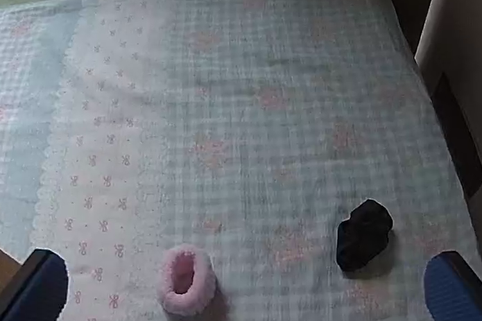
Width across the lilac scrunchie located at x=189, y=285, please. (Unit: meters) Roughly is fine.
Just about 0.06 m.
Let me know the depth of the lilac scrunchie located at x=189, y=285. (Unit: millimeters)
Roughly 417 mm from the viewpoint.
